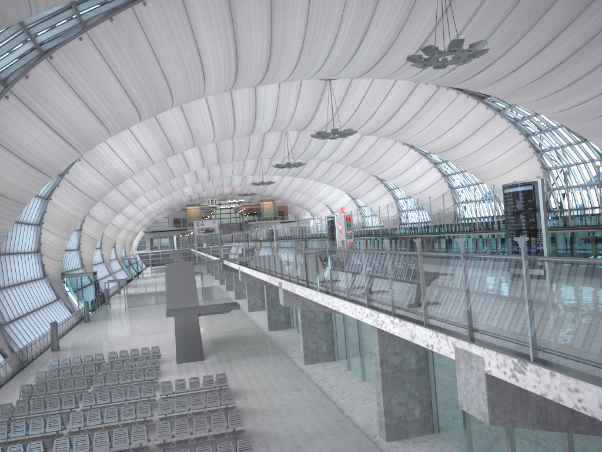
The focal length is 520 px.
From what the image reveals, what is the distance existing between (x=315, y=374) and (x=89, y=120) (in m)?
17.9

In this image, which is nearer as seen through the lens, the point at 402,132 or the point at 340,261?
the point at 340,261

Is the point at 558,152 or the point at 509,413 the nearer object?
the point at 509,413

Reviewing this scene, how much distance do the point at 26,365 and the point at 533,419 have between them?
101ft

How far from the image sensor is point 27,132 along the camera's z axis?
85.3 ft

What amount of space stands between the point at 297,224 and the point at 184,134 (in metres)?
14.7

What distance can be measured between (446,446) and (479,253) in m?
11.6

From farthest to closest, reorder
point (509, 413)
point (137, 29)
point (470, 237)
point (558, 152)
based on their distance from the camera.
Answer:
1. point (558, 152)
2. point (137, 29)
3. point (470, 237)
4. point (509, 413)

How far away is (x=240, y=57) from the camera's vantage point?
96.9 ft

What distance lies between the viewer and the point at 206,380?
67.9 ft

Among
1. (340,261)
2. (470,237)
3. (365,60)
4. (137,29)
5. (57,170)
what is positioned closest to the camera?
(340,261)

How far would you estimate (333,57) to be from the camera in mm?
32455

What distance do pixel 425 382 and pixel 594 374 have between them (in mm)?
12660

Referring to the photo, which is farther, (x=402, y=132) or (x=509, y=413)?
(x=402, y=132)

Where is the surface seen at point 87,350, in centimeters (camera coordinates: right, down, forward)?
(-1338, 778, 3264)

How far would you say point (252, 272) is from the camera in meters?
20.5

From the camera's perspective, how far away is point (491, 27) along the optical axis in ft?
102

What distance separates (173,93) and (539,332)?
29.0 metres

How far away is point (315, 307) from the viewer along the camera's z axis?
15.0 metres

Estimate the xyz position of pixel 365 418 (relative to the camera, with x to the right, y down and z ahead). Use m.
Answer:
(2.17, 6.42, 17.38)

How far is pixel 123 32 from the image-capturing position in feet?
80.8

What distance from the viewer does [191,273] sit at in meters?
30.8

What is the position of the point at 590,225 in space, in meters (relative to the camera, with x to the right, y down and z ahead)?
(6.30, -0.01, 11.34)
